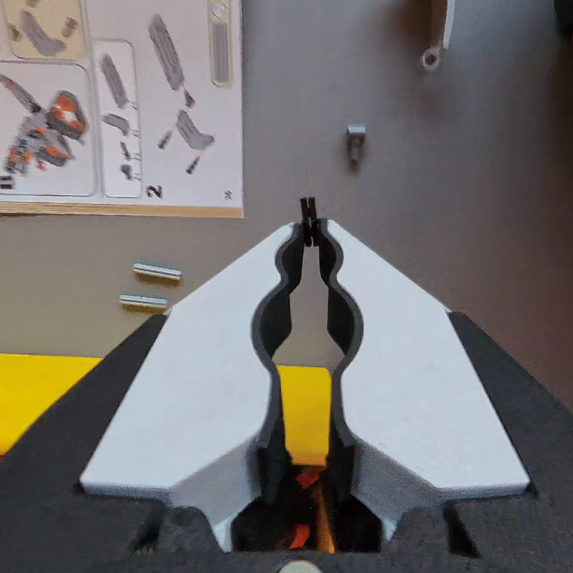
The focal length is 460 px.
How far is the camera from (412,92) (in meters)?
0.214

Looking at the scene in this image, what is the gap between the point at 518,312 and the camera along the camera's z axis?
0.776 feet

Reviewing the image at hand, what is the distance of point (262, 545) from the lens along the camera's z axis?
24.0 cm

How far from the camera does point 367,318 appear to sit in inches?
3.69

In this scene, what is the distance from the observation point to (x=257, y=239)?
23.3 centimetres

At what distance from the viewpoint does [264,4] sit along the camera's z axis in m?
0.208

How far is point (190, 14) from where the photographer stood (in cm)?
20.4

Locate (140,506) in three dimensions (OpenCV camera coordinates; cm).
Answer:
(-1.9, 3.0, 6.5)

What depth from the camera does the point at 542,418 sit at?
7.2 cm

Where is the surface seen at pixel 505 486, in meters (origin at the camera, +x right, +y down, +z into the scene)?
(0.031, 0.028, 0.063)

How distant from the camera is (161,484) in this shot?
67 mm
